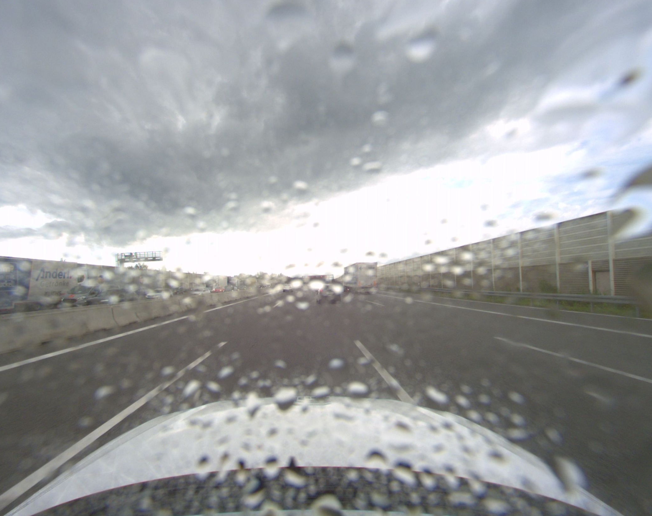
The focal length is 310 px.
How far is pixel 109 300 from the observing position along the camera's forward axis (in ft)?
66.0

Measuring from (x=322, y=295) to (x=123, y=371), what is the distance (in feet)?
53.1

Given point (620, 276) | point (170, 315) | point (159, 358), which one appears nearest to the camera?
point (159, 358)

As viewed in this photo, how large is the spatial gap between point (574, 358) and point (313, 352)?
496cm

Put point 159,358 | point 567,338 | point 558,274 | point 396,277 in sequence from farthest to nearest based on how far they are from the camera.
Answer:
1. point 396,277
2. point 558,274
3. point 567,338
4. point 159,358

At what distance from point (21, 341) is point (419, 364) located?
935cm

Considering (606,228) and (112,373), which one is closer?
(112,373)

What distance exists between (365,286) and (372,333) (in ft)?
94.7

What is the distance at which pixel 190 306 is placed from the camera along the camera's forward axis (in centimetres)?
1788

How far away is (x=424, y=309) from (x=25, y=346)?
16.2m

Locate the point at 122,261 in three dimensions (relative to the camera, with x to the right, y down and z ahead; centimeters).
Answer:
(-3858, 75, 5483)

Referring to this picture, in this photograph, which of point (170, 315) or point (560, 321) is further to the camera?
point (170, 315)

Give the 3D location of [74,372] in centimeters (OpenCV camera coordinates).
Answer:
(-453, 202, 498)

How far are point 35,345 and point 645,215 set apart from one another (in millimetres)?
28474

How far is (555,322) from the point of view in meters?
11.2

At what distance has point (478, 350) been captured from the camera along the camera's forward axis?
6.73 m

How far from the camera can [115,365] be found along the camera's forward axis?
545 centimetres

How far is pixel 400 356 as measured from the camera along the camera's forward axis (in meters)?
6.24

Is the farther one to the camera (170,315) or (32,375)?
(170,315)

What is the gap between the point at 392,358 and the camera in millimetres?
6029

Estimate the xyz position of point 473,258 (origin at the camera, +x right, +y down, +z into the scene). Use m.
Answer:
(16.70, 0.23, 36.72)

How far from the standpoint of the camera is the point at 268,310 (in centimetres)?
1734

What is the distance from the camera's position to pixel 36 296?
21426 mm
